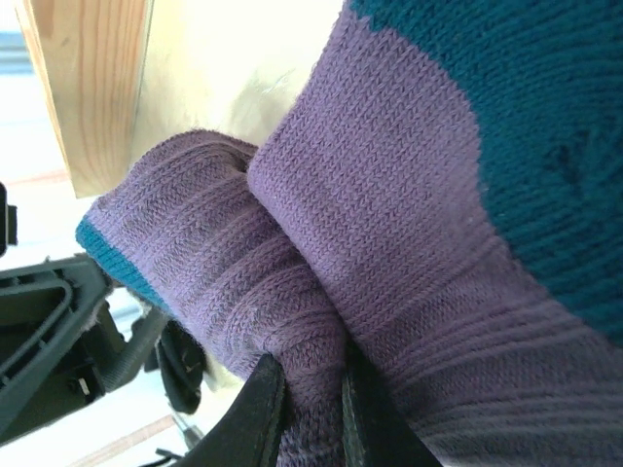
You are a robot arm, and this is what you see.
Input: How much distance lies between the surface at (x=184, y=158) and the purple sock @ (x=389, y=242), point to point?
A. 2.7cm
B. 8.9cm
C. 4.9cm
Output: C
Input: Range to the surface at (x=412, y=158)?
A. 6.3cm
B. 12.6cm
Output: A
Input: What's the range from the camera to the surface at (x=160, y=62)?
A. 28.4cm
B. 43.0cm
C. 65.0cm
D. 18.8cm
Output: D
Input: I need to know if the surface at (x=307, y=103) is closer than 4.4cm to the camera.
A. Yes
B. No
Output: B
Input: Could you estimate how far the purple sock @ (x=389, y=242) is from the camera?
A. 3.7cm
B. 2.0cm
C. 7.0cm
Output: C
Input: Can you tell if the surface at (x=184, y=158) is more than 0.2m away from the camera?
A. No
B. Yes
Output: A
